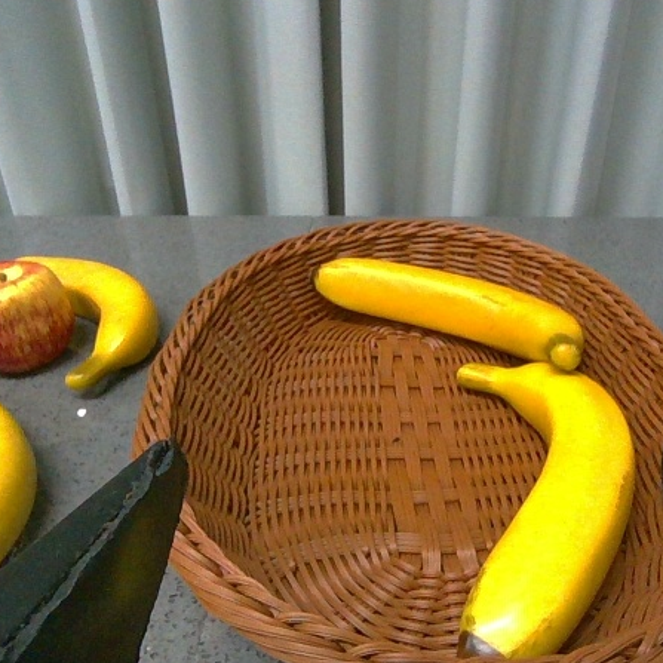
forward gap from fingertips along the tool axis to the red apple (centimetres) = 24.2
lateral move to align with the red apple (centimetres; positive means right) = -22.5
